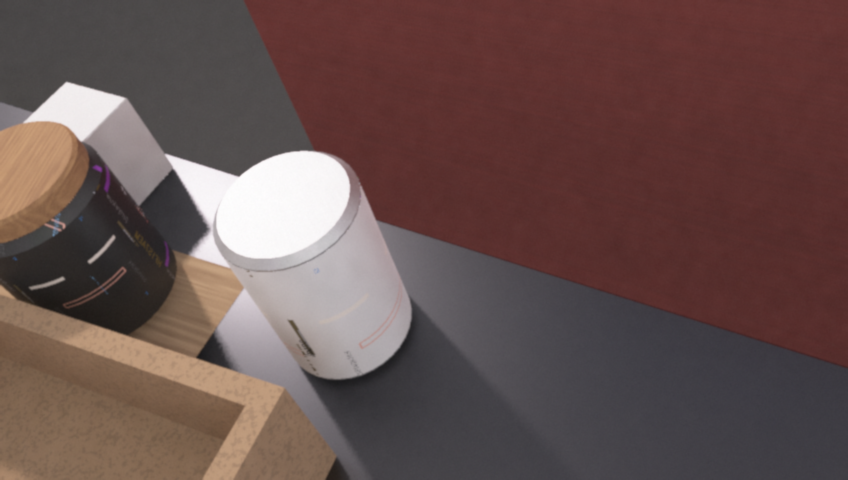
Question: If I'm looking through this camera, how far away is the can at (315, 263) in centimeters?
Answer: 35.4

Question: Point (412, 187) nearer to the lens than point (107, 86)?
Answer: yep

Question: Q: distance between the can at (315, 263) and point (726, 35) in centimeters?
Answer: 45.6

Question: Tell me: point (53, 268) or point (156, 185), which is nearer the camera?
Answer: point (53, 268)

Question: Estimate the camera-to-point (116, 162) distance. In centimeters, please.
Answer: 53.4

